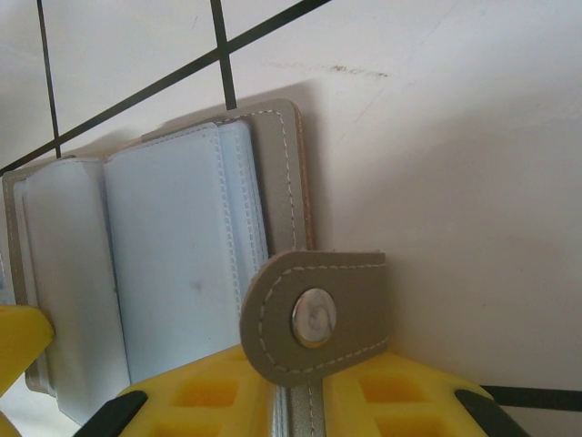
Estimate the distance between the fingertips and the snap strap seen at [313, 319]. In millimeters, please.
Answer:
34 mm
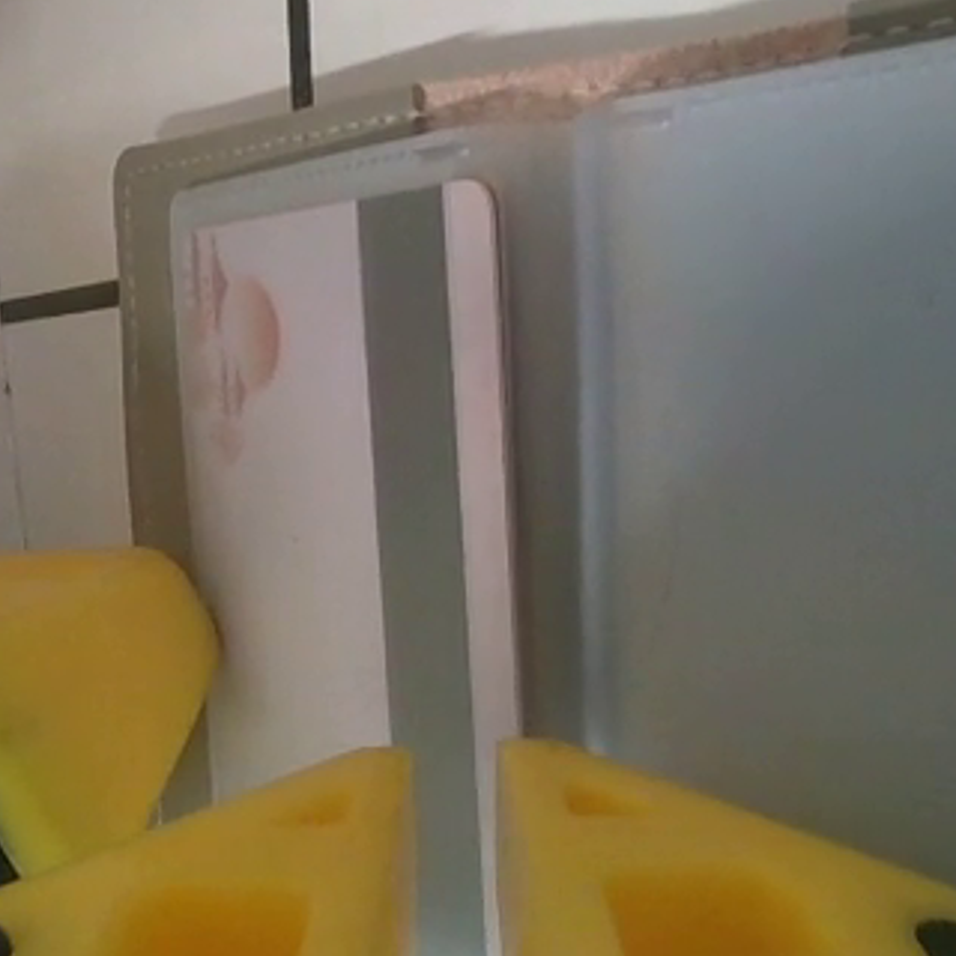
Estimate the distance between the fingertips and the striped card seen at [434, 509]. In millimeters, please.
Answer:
29 mm
